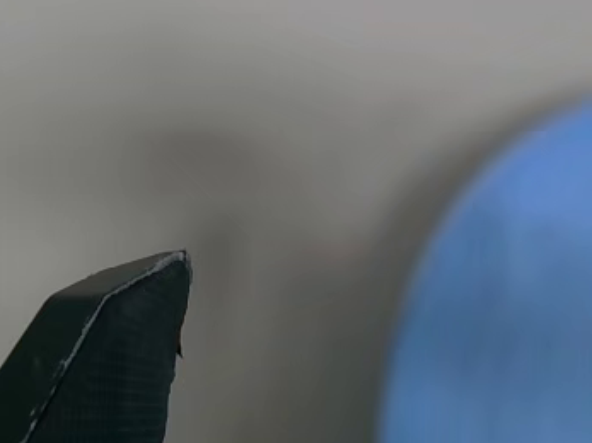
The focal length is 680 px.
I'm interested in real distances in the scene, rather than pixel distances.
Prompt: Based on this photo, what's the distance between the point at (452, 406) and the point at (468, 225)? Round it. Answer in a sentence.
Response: The direct distance between the point at (452, 406) and the point at (468, 225) works out to 3 cm.

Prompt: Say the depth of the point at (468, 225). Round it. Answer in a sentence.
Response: The point at (468, 225) lies at roughly 13 cm from the camera.

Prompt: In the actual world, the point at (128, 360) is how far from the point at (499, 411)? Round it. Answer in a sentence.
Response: The 3D distance between the point at (128, 360) and the point at (499, 411) comes to 7 cm.

